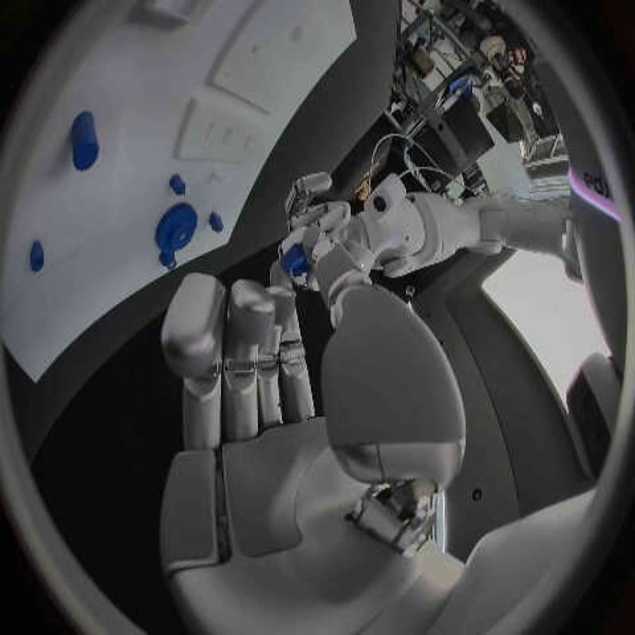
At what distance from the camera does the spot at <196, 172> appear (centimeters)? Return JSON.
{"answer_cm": 15.2}

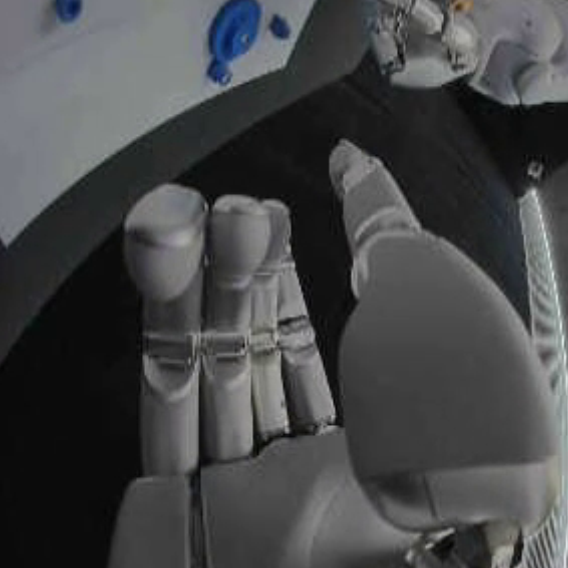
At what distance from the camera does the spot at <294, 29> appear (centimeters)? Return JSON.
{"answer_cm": 30.2}

